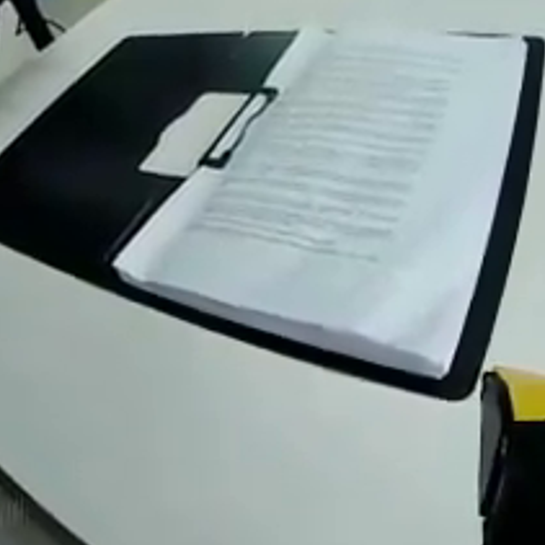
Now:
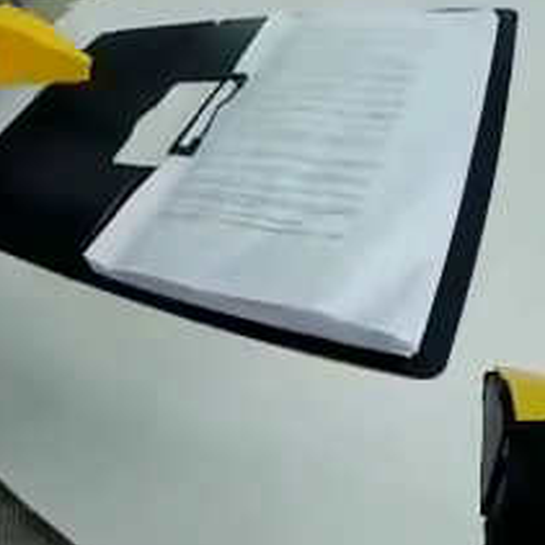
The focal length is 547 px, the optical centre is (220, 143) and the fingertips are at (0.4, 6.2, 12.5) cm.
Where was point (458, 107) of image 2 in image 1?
[488, 133]
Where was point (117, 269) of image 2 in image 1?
[146, 280]
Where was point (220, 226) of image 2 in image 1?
[253, 241]
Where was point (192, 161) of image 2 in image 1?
[223, 174]
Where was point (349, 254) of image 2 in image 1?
[383, 276]
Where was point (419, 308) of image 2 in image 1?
[450, 331]
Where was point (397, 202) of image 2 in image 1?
[429, 226]
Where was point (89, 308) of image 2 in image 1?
[113, 316]
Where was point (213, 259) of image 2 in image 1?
[244, 275]
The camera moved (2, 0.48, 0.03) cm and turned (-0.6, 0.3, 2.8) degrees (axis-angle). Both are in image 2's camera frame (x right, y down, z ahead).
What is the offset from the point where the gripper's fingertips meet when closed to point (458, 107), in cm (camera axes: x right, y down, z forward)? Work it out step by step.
Same point in image 1: (488, 133)
Lens distortion: too large to triangulate
Depth ≈ 33.2 cm
Right of the camera ≈ 15.5 cm
Down from the camera ≈ -2.4 cm
From the fingertips = (right, down, depth) − fingertips = (15.5, -2.4, 33.2) − (0.4, 6.2, 12.5) = (15.1, -8.6, 20.7) cm
Between the fingers? no
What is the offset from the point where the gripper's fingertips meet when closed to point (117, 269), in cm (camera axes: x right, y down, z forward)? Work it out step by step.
Same point in image 1: (146, 280)
Lens distortion: small
Corrected for the turn = (146, 280) rotated by (0.6, -0.3, -2.8) degrees = (150, 278)
Disparity in x = 150 − 117 = 33 px
Pixels from centre = 150 − 220 = -70 px
Depth = (focal length × move right − pixels from centre × move ahead) / disparity = (547 × 2 − (-70) × 0.03) / 33 = (1094 − (-2.1)) / 33 = 1096.1 / 33 = 33.2 cm
Right of the camera ≈ -6.4 cm
Down from the camera ≈ 7.8 cm
From the fingertips = (right, down, depth) − fingertips = (-6.4, 7.8, 33.2) − (0.4, 6.2, 12.5) = (-6.8, 1.6, 20.7) cm
Between the fingers? no
